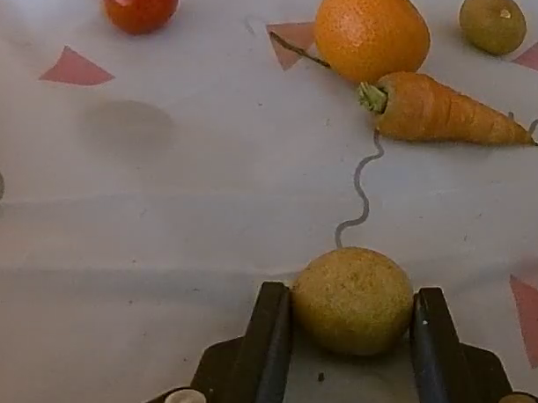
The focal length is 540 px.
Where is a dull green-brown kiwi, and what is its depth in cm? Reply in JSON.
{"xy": [492, 22], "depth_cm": 20.3}
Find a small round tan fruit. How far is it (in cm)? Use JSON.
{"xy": [352, 311], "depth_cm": 10.9}
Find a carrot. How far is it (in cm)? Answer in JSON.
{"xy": [445, 120], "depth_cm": 16.1}
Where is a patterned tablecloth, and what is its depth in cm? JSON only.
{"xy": [87, 215], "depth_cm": 12.8}
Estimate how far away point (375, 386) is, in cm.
11.1
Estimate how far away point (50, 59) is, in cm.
16.7
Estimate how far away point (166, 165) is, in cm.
14.5
